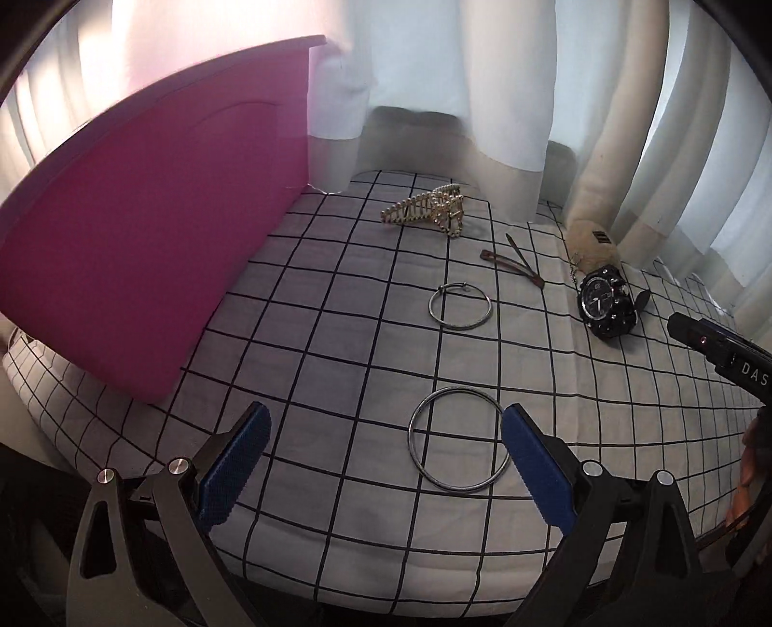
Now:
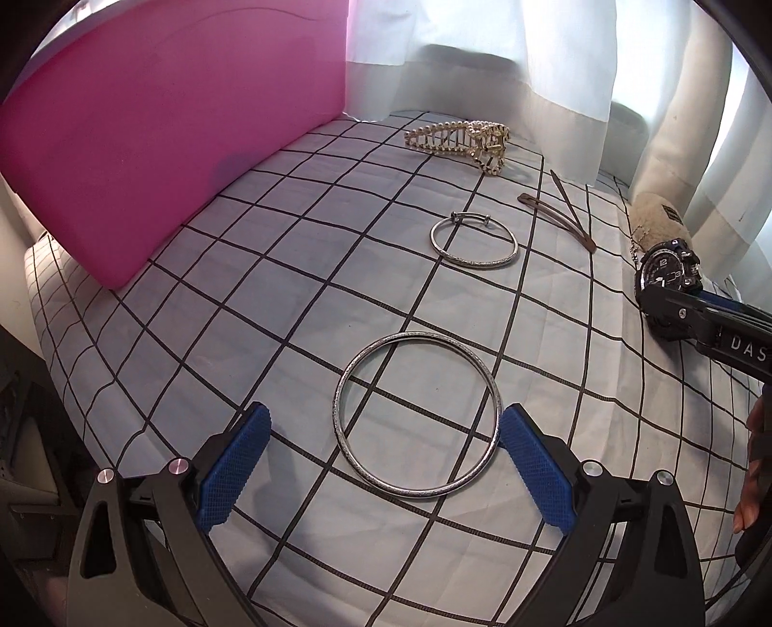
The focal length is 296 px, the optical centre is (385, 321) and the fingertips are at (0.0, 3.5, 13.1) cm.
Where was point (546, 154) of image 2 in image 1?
[491, 200]
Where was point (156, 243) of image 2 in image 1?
[185, 352]
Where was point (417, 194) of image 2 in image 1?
[405, 271]
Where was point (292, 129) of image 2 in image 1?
[274, 214]
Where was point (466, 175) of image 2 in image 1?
[436, 242]
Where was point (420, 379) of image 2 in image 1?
[454, 417]
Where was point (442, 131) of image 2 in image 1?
[410, 205]
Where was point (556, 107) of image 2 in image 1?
[500, 165]
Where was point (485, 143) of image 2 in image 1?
[449, 213]
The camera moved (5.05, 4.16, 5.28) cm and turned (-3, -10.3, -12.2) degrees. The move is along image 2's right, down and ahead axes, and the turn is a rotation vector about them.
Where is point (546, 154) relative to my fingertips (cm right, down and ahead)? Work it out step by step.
In image 1: (491, 200)
Lens distortion: too large to triangulate
Depth by eye ≈ 22.2 cm
Right of the camera ≈ 15.6 cm
Down from the camera ≈ -16.2 cm
Offset = (right, down, depth) - fingertips = (15.6, -16.2, 22.2) - (0.0, 3.5, 13.1) = (15.6, -19.7, 9.1) cm
Would the fingertips close on that exact spot? no
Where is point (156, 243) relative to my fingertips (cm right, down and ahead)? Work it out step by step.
In image 1: (185, 352)
Lens distortion: too large to triangulate
Depth by eye ≈ 16.8 cm
Right of the camera ≈ -17.3 cm
Down from the camera ≈ -5.9 cm
Offset = (right, down, depth) - fingertips = (-17.3, -5.9, 16.8) - (0.0, 3.5, 13.1) = (-17.3, -9.4, 3.7) cm
Would the fingertips close on that exact spot? no
